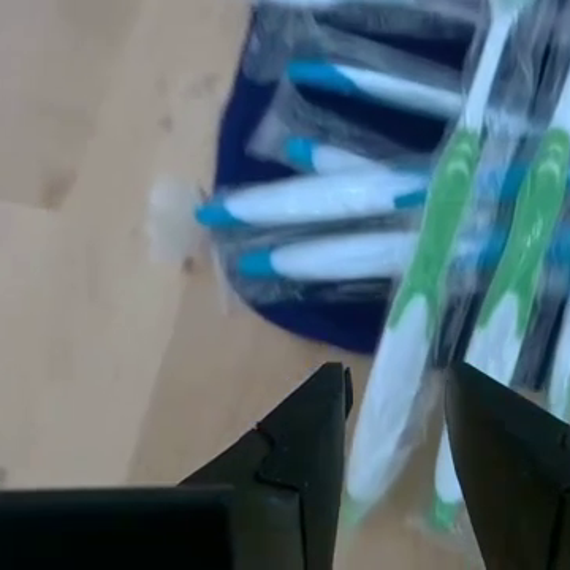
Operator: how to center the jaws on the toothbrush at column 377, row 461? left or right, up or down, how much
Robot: Translate 0.0 inches to the left and 1.7 inches down.
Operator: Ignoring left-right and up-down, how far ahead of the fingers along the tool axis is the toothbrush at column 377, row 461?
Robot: The toothbrush at column 377, row 461 is 1.1 inches ahead.
